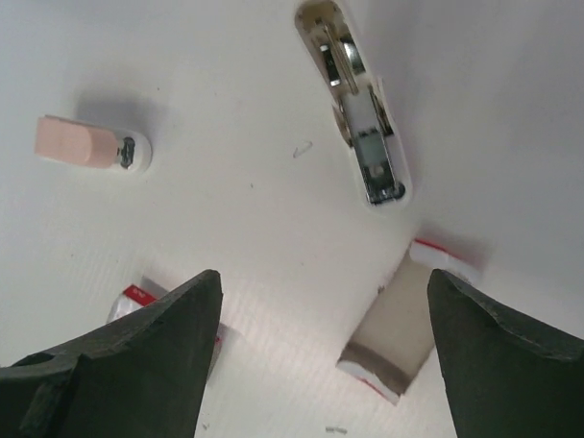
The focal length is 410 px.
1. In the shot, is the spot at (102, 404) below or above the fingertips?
below
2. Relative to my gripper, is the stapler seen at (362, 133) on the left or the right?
right
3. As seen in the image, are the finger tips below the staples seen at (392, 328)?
no
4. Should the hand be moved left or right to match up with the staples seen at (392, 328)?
right
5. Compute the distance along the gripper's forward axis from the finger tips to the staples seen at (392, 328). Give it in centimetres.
1.5 cm
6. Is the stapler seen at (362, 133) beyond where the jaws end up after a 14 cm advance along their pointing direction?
no
